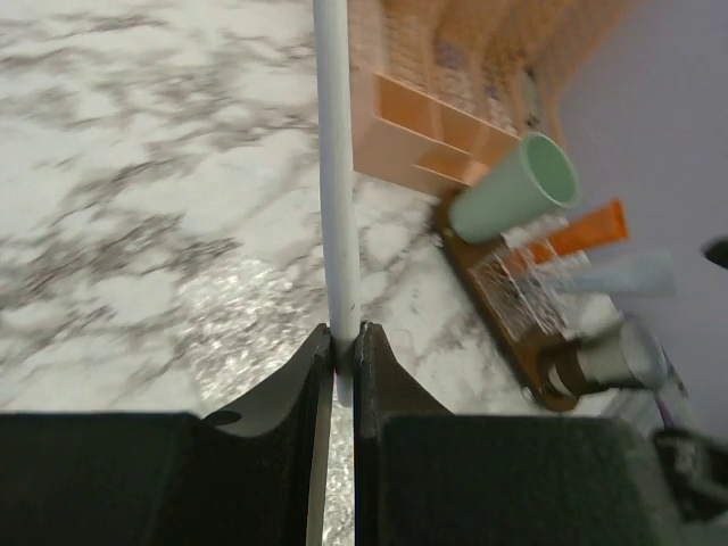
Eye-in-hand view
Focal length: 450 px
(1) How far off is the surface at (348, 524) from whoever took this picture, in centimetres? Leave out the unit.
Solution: 6.8
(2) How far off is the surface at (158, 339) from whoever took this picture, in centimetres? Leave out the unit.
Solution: 34.8
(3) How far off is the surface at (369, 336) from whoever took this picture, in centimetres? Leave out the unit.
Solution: 12.9
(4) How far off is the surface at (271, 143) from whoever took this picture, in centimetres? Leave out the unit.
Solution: 47.4
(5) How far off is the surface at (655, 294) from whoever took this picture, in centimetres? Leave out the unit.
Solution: 43.1
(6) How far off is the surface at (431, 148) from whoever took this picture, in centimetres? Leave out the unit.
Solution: 49.2
